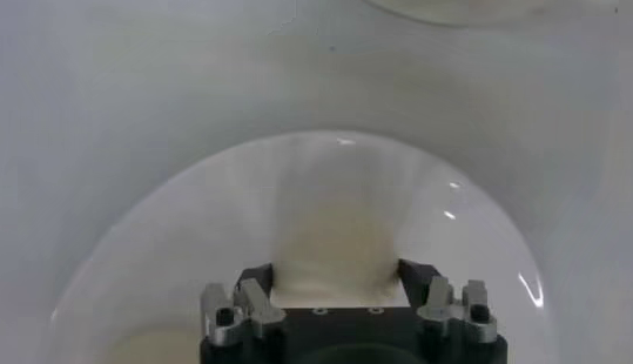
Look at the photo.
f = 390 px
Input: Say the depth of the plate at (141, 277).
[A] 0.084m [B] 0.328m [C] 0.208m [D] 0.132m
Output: C
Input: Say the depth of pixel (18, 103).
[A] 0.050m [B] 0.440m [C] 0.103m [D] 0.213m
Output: D
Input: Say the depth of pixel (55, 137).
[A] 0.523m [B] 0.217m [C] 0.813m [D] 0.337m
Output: B
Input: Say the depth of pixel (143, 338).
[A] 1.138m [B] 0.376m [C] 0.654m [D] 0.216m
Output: D
